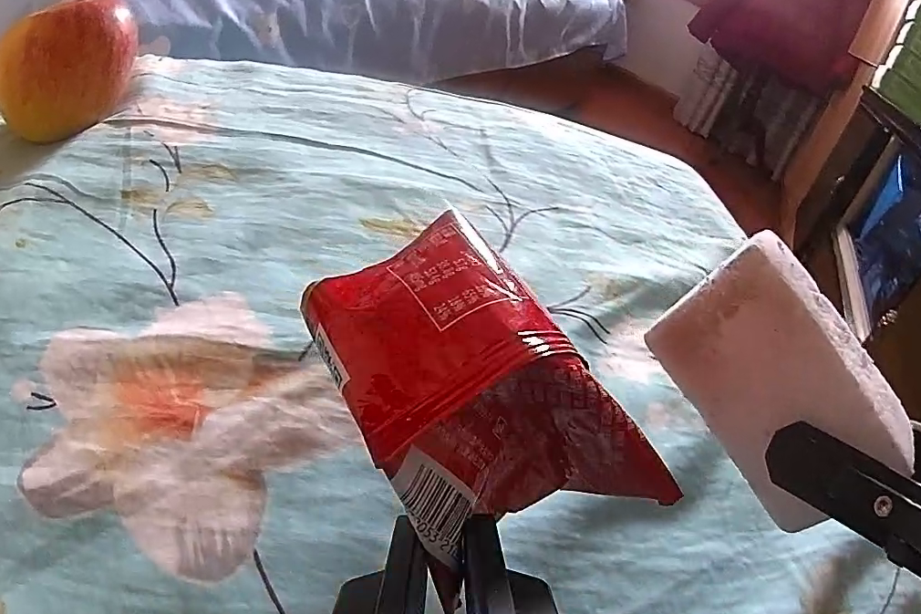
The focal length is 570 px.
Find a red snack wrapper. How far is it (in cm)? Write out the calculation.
Location: (466, 384)
Endpoints: (375, 465), (572, 344)
Apparent size = sqrt((572 - 375)^2 + (465 - 344)^2) = 231 px
Actual size ≈ 4.3 cm
Depth = focal length * actual size / apparent size = 570 * 4.3 / 231 = 10.6 cm
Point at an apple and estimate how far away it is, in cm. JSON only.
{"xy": [65, 53], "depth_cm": 20.2}
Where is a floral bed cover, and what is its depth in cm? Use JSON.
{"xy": [10, 302], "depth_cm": 16.7}
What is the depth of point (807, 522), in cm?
13.8
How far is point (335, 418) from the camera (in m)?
0.170
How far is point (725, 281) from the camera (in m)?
0.128
